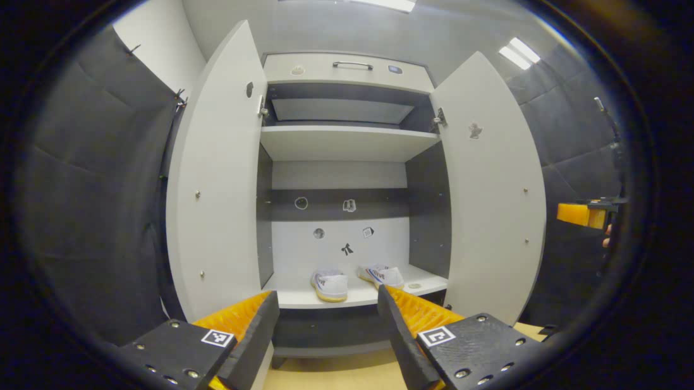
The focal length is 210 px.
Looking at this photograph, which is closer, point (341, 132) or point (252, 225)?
point (252, 225)

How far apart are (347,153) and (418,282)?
1.571ft

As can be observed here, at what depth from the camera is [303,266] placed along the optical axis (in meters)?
0.626

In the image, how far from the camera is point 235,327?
0.077m

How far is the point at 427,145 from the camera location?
543mm

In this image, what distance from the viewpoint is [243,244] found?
0.305 metres

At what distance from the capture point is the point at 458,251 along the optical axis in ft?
1.372

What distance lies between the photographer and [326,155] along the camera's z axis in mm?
625

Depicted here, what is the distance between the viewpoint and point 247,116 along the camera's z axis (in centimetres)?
31.8

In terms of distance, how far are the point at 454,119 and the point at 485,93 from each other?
0.127m

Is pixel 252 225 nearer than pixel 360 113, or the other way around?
pixel 252 225

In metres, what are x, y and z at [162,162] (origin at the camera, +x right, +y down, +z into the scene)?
(-0.990, -0.195, 0.737)

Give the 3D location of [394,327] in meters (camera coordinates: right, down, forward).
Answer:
(0.029, 0.085, 0.089)

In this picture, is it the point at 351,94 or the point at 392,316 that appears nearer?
the point at 392,316

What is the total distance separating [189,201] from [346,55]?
61.3cm

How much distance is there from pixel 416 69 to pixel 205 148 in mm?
655

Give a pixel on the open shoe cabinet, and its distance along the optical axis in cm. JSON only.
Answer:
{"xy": [348, 68], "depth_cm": 47.0}

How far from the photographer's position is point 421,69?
0.520 meters
